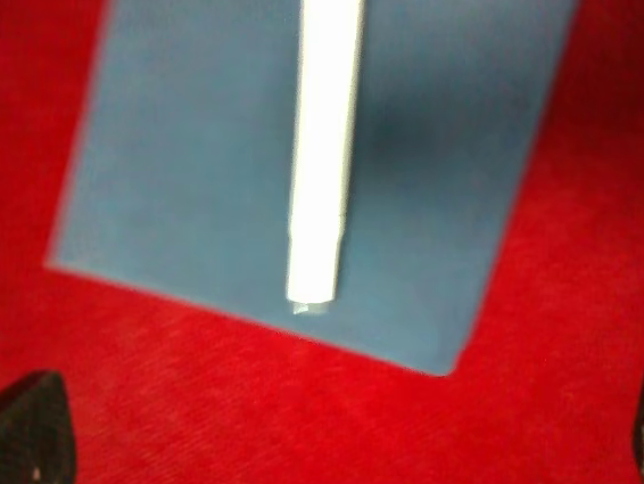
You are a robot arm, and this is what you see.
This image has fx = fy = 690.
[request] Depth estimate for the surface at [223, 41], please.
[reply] 0.243m
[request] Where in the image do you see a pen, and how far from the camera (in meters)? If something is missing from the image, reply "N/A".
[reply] [325, 137], 0.244m
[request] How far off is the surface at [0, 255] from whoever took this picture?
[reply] 0.272m
